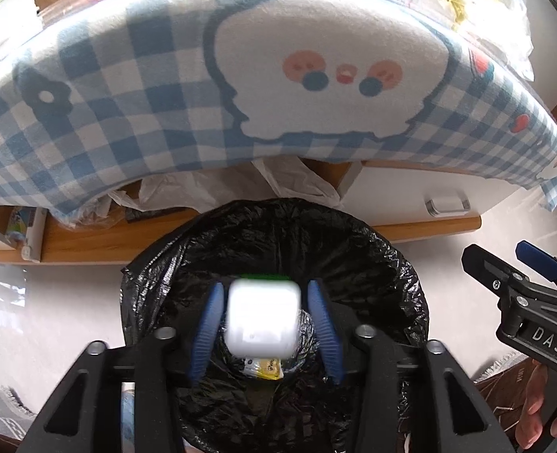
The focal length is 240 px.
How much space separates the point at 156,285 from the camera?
0.599ft

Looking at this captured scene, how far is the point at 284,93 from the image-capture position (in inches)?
3.52

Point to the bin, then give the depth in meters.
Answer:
(385, 262), 0.241 meters

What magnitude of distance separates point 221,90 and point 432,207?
0.320 metres

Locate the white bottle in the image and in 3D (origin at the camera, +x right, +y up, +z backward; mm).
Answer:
(263, 317), at (-5, -35, -87)

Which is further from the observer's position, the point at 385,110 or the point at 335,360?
the point at 385,110

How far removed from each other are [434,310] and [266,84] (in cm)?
63.1

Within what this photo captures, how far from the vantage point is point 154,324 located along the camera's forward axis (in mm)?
177

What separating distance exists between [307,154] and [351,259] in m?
0.174

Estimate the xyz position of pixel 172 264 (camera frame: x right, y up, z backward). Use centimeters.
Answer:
(-9.2, -3.3, -19.6)

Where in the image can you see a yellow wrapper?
(265, 367)

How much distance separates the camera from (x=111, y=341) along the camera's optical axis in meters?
0.375

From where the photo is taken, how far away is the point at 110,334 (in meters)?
0.380

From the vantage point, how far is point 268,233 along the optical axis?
0.254 m

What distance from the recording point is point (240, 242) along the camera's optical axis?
245mm

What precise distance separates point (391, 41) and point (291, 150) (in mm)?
79

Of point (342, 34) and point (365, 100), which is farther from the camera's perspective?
point (365, 100)

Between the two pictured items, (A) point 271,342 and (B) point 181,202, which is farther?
(B) point 181,202

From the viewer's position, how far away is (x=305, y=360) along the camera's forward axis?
1.302 ft

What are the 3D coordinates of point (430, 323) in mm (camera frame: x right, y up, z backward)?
(380, -236, -481)
